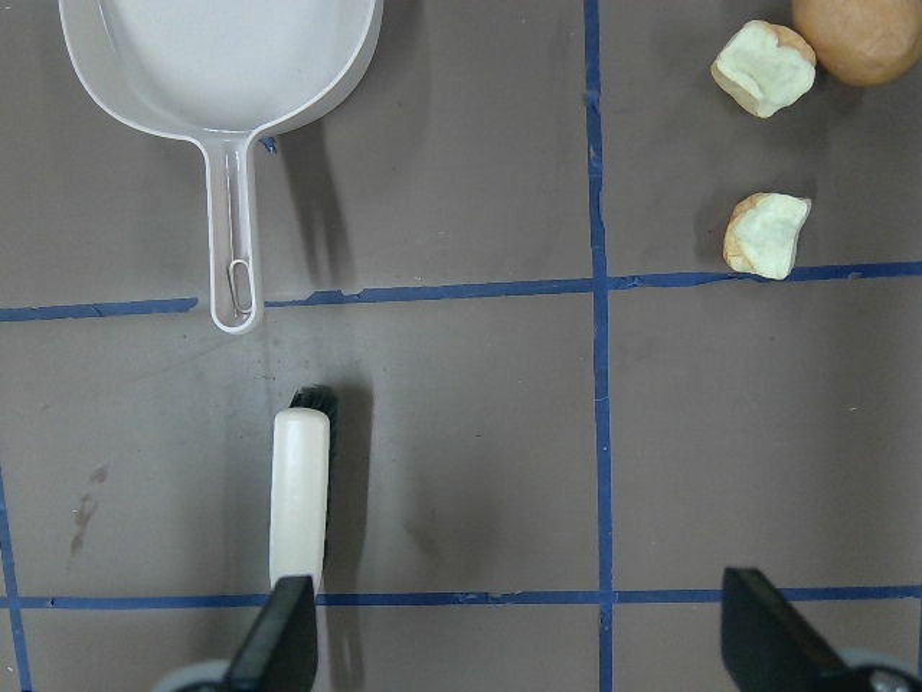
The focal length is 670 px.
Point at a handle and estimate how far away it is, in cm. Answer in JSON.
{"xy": [235, 280], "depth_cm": 42.9}
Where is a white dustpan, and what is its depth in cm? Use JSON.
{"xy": [219, 75], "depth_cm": 48.6}
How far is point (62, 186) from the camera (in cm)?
50.7
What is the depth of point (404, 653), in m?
0.530
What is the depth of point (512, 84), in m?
0.472
